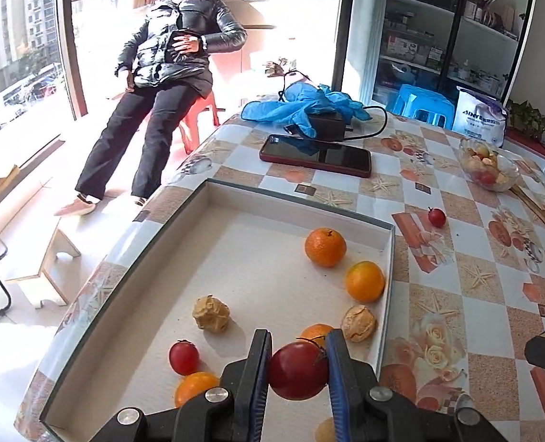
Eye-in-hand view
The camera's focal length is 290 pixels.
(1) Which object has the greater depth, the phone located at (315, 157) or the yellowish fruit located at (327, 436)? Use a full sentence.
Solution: Comparing how far the phone located at (315, 157) and the yellowish fruit located at (327, 436) are from the camera, the farther is the phone.
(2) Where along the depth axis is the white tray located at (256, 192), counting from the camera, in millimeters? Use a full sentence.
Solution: The z-distance from the camera to the white tray located at (256, 192) is 309mm.
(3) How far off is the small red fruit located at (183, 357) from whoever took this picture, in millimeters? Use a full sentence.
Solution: The small red fruit located at (183, 357) lies at roughly 183mm from the camera.
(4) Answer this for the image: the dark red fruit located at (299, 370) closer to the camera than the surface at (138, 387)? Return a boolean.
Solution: true
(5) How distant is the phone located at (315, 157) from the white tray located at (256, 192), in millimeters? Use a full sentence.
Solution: The real-world distance between the white tray located at (256, 192) and the phone located at (315, 157) is approximately 147mm.
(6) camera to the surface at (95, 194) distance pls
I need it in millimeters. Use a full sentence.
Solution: Seen from the camera, the surface at (95, 194) lies at a depth of 1215mm.
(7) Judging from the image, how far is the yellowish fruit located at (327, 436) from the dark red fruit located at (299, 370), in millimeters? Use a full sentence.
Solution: Taking depth into account, the yellowish fruit located at (327, 436) and the dark red fruit located at (299, 370) are 93mm apart.
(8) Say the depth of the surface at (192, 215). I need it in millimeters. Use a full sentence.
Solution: The surface at (192, 215) has a depth from the camera of 306mm.
